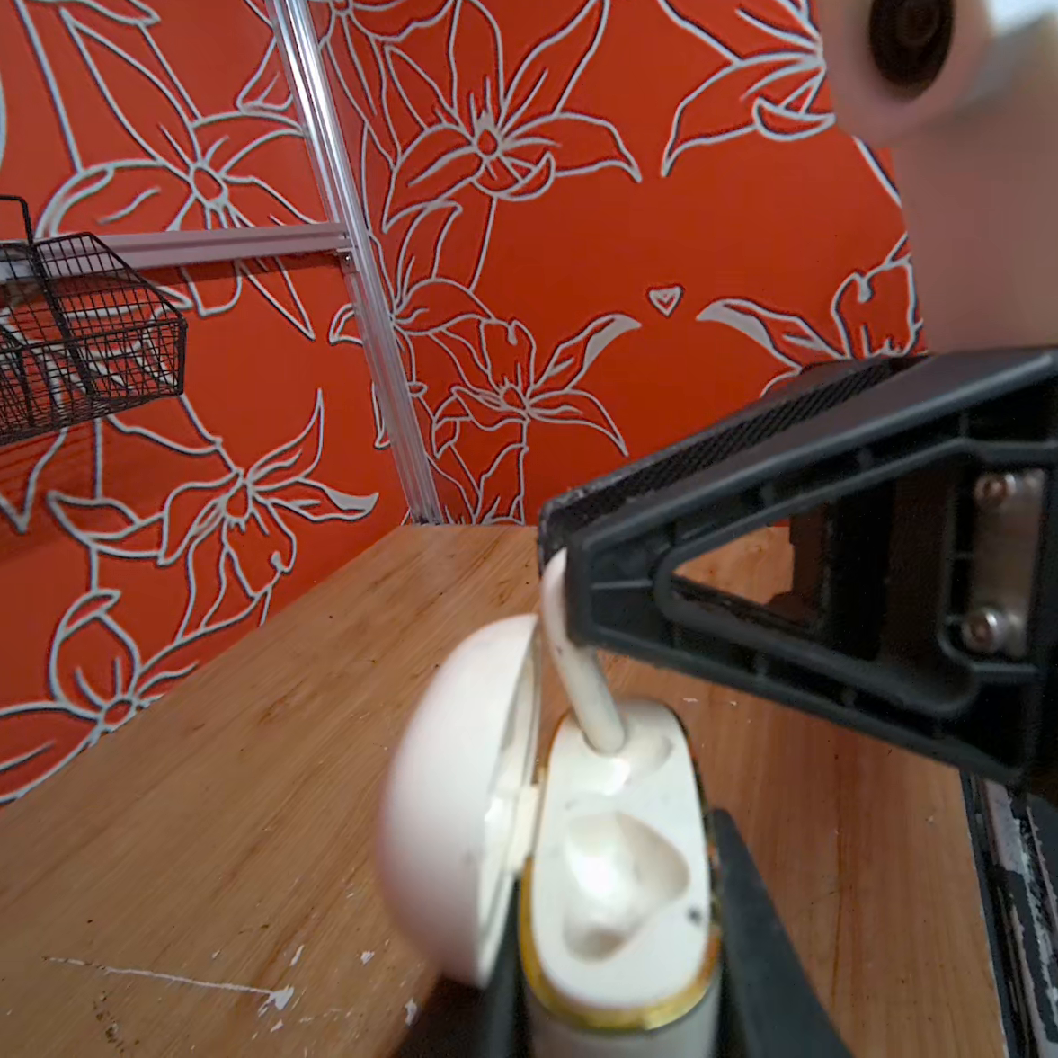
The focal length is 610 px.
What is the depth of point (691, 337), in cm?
75.1
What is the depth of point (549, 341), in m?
0.822
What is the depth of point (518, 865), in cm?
6.8
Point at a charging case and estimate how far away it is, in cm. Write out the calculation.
Location: (585, 823)
Endpoints: (377, 834), (706, 834)
Size in the image = 706 - 377 = 329 px
True size: about 3.7 cm
Depth = focal length * true size / size in the image = 610 * 3.7 / 329 = 6.9 cm
